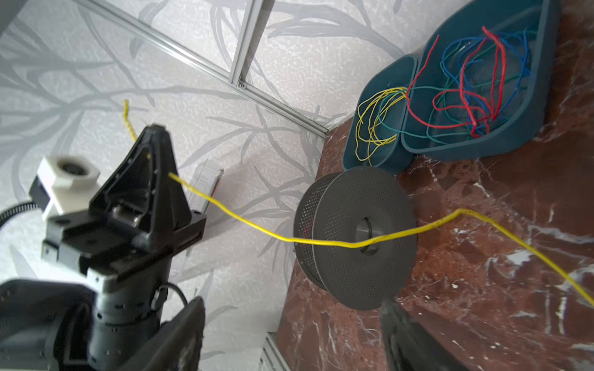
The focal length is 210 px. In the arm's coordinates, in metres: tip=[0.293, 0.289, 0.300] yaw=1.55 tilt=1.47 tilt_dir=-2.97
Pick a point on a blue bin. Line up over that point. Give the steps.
Blue bin: pixel (390, 157)
Going straight down, the gripper lands: right of the image
Offset right in the image ≈ -0.003 m
Offset up in the image ≈ 0.291 m
Image right, in the arm's axes = (cos(yaw), sin(yaw)) = (cos(1.55), sin(1.55)) = (0.021, 1.000)
Image up, in the arm's axes = (-sin(yaw), cos(yaw)) = (-1.000, 0.021)
Move = offset right × image right + offset up × image up = -0.003 × (0.021, 1.000) + 0.291 × (-1.000, 0.021) = (-0.291, 0.003) m
Target = tip + move = (0.293, 0.289) + (-0.291, 0.003) = (0.002, 0.292) m
Length of the move = √((-0.291)² + 0.003²) = 0.291 m
Lined up already (within 0.02 m)? 0.291 ≥ 0.02, so no
